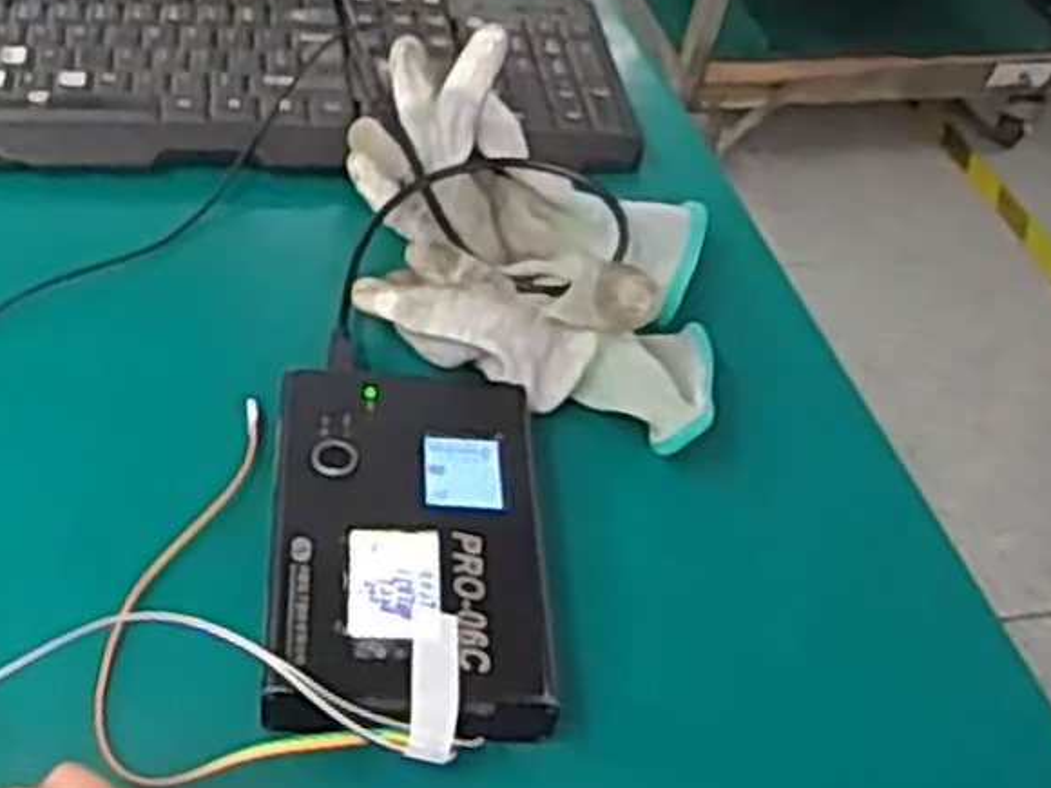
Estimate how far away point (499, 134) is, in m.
0.61
